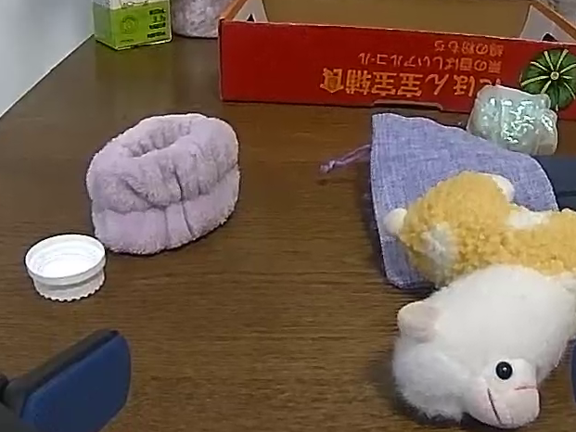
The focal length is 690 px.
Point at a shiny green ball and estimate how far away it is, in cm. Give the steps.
Position in the image: (513, 122)
Opposite edges: (470, 111), (557, 129)
Size in pixels = √((557 − 470)² + (129 − 111)²) = 89 px
Actual size ≈ 6.1 cm
Depth = focal length × actual size ÷ size in pixels = 690 × 6.1 ÷ 89 = 47.3 cm
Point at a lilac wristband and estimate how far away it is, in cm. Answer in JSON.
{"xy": [164, 190], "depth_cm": 35.0}
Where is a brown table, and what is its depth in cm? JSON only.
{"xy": [262, 336], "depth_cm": 30.5}
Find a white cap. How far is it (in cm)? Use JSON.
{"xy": [66, 265], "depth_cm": 31.6}
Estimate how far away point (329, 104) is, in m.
0.59
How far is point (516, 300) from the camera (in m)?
0.26
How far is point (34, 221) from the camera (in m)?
0.39
